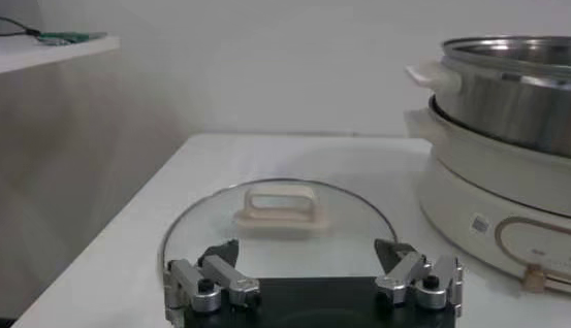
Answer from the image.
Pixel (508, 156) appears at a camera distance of 312 mm.
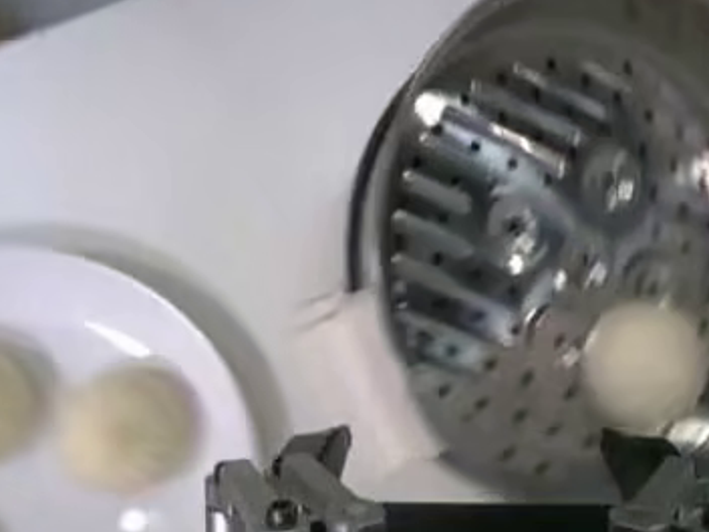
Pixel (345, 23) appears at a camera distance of 524 mm.
